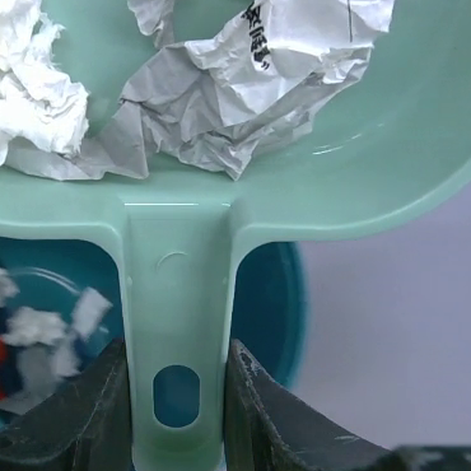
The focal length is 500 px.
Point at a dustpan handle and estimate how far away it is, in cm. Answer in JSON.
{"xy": [177, 275], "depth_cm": 11.9}
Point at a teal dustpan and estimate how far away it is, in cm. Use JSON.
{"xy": [451, 83], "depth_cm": 11.3}
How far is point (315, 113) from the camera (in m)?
0.119
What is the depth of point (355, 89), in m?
0.124
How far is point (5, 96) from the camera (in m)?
0.116
